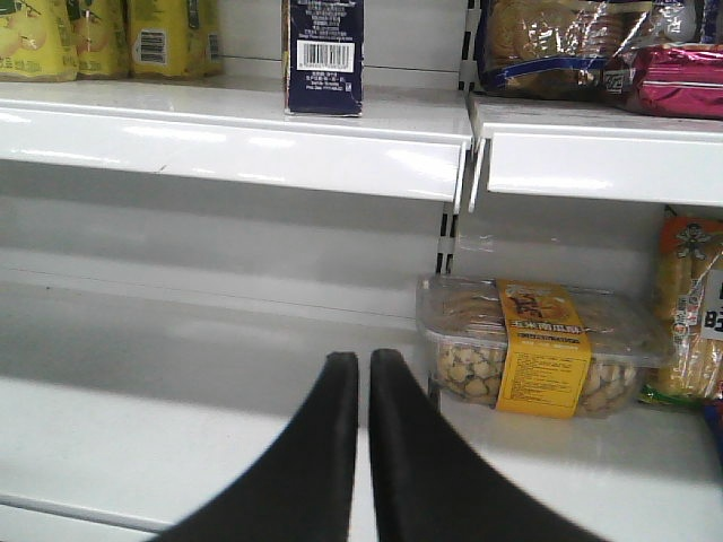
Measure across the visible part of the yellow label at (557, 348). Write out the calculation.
Actual size ≈ 7.1 cm
Edge pixels: (509, 348), (590, 349)
Apparent size = √((590 - 509)² + (349 - 348)²) = 81 px
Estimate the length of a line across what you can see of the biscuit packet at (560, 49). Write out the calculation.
Actual size ≈ 11.9 cm
Edge pixels: (476, 49), (616, 49)
Apparent size = 616 - 476 = 140 px
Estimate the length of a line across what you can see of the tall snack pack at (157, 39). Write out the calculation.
Actual size ≈ 6.8 cm
Edge pixels: (129, 39), (203, 39)
Apparent size = 203 - 129 = 74 px
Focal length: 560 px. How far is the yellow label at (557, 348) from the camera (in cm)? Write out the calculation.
Distance from the camera = focal length × actual size / apparent size = 560 × 7.1 / 81 = 49.1 cm
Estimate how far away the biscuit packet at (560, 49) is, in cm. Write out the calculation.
Distance from the camera = focal length × actual size / apparent size = 560 × 11.9 / 140 = 47.6 cm
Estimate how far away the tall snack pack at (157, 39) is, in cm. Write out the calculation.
Distance from the camera = focal length × actual size / apparent size = 560 × 6.8 / 74 = 51.5 cm
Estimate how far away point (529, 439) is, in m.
0.523
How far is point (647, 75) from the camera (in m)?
0.333
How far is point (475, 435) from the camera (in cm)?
52.6
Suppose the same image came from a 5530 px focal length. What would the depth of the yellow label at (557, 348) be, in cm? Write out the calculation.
Distance from the camera = focal length × actual size / apparent size = 5530 × 7.1 / 81 = 484.7 cm
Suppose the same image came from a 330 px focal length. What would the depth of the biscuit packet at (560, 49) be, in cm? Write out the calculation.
Distance from the camera = focal length × actual size / apparent size = 330 × 11.9 / 140 = 28.1 cm
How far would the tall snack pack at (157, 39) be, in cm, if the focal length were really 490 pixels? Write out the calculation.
Distance from the camera = focal length × actual size / apparent size = 490 × 6.8 / 74 = 45.0 cm
